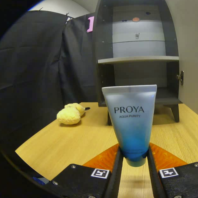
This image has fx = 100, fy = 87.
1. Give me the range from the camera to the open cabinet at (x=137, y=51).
About 55.0 centimetres from the camera.
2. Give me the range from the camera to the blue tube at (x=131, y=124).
About 8.7 centimetres from the camera.
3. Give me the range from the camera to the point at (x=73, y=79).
About 100.1 centimetres from the camera.
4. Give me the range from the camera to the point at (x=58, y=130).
About 49.5 centimetres from the camera.
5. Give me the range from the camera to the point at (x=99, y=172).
About 6.4 centimetres from the camera.
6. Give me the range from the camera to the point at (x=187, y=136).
About 24.9 centimetres from the camera.
